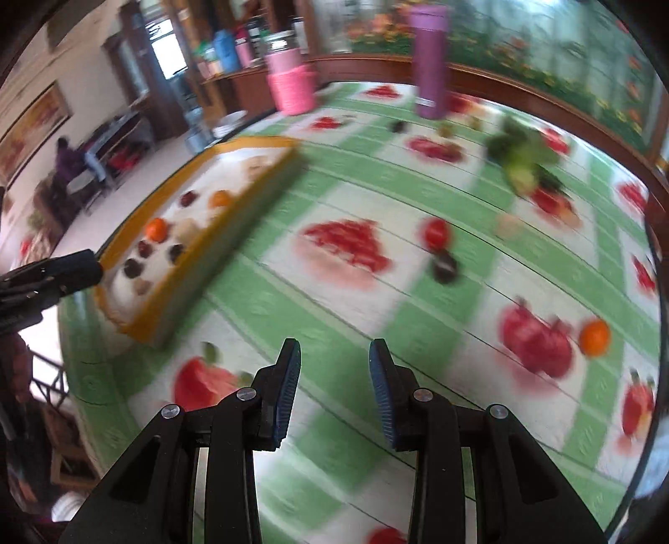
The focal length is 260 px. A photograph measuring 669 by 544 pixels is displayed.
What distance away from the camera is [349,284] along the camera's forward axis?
0.701 ft

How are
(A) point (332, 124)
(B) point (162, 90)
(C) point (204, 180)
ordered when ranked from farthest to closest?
(B) point (162, 90), (A) point (332, 124), (C) point (204, 180)

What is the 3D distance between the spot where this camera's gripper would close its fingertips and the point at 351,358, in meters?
0.057

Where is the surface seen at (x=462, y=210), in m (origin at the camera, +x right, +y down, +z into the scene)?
(0.137, -0.072, 0.239)

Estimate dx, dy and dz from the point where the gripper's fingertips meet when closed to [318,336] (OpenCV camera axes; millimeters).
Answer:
(-12, 7, 65)

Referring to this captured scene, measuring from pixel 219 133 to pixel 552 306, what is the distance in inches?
83.72

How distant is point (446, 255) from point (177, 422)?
0.199 meters

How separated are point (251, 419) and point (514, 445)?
8.2 cm

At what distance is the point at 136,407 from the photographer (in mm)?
172

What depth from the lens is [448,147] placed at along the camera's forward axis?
0.309m

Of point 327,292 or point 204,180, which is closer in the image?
point 327,292

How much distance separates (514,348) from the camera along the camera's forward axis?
160 mm

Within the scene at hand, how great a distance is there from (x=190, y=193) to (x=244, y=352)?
26.0 centimetres

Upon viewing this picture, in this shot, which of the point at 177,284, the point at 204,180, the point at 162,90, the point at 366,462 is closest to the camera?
the point at 366,462

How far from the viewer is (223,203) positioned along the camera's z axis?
27.5 cm

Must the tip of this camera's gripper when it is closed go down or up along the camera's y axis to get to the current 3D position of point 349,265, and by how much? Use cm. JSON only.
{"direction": "up", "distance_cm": 4.9}

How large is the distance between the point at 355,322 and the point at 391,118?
14.63 inches

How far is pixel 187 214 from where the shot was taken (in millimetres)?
310

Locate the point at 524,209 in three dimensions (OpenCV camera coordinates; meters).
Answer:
(0.225, -0.082, 0.230)

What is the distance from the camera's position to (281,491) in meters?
0.132

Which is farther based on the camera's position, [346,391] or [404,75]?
[404,75]

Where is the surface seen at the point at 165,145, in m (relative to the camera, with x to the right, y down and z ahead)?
(-2.373, -1.908, 2.731)

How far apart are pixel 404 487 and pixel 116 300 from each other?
368 millimetres

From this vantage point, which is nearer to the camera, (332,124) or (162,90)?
(332,124)

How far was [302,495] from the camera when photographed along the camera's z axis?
129 mm

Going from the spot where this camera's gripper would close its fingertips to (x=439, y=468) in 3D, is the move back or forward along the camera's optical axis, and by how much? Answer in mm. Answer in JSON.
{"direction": "back", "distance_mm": 84}

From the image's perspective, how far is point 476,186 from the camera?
258mm
